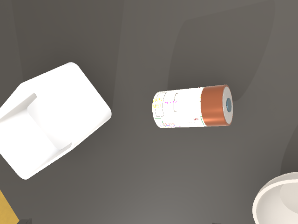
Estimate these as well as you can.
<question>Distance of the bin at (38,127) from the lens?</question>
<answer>around 368 mm</answer>
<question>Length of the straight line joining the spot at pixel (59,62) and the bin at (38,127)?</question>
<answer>around 107 mm</answer>
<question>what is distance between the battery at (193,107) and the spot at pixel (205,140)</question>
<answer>around 59 mm</answer>
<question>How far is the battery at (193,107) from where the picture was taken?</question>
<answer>around 221 mm</answer>
